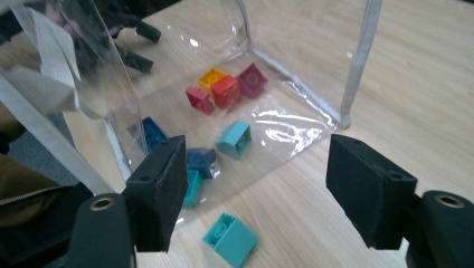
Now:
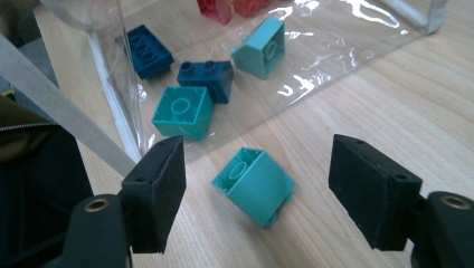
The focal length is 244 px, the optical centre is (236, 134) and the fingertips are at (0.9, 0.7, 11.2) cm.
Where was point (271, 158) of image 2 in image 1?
[242, 222]
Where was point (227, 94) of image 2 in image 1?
[212, 172]
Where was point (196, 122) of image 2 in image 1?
[191, 196]
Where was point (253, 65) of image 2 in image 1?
[229, 151]
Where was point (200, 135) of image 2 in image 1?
[194, 204]
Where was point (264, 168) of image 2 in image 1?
[237, 229]
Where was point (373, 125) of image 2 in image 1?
[309, 194]
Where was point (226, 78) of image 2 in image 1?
[211, 160]
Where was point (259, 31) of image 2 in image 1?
[234, 131]
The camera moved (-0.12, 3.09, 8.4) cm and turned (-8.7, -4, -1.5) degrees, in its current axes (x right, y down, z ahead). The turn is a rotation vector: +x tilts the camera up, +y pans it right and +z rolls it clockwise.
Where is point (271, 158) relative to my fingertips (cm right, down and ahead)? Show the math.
Match in image 1: (242, 222)
Lens distortion: small
Without the rotation = (242, 222) rotated by (8.7, 4, 1.5) degrees = (257, 183)
Disparity in y = 183 - 158 = 25 px
Pixels from centre = 183 - 134 = 49 px
Depth = (focal length * move down - pixels from centre * move ahead) / disparity = (244 * 3.09 - 49 * 8.4) / 25 = (753.96 - 411.6) / 25 = 342.36 / 25 = 13.7 cm
Right of the camera = (x - centre x) * depth / focal length = (271 - 236) * 13.7 / 244 = 2.0 cm
Down from the camera = (y - centre y) * depth / focal length = (158 - 134) * 13.7 / 244 = 1.3 cm
From the fingertips = (right, down, depth) - fingertips = (2.0, 1.3, 13.7) - (0.9, 0.7, 11.2) = (1.1, 0.6, 2.5) cm
Between the fingers? no
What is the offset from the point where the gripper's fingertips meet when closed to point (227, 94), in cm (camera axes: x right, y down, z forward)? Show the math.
Match in image 1: (212, 172)
Lens distortion: small
Without the rotation = (212, 172) rotated by (8.7, 4, 1.5) degrees = (229, 134)
Disparity in y = 134 - 94 = 40 px
Pixels from centre = 134 - 134 = 0 px
Depth = (focal length * move down - pixels from centre * move ahead) / disparity = (244 * 3.09 - 0 * 8.4) / 40 = (753.96 - 0) / 40 = 753.96 / 40 = 18.8 cm
Right of the camera = (x - centre x) * depth / focal length = (227 - 236) * 18.8 / 244 = -0.7 cm
Down from the camera = (y - centre y) * depth / focal length = (94 - 134) * 18.8 / 244 = -3.1 cm
From the fingertips = (right, down, depth) - fingertips = (-0.7, -3.1, 18.8) - (0.9, 0.7, 11.2) = (-1.6, -3.8, 7.6) cm
Between the fingers? no
